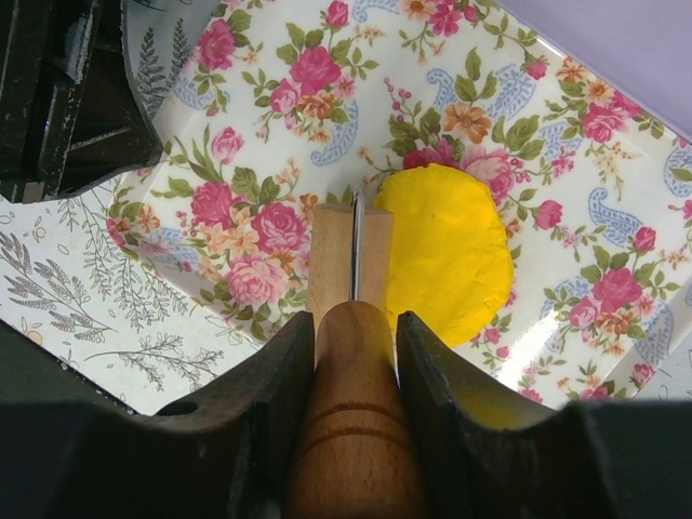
- the point at (281, 256) depth estimate: 26.7 cm
- the point at (154, 151) depth estimate: 24.5 cm
- the point at (174, 65) depth estimate: 26.0 cm
- the point at (534, 93) depth estimate: 24.4 cm
- the point at (91, 350) depth estimate: 29.0 cm
- the point at (89, 75) depth estimate: 18.4 cm
- depth of the point at (617, 36): 23.6 cm
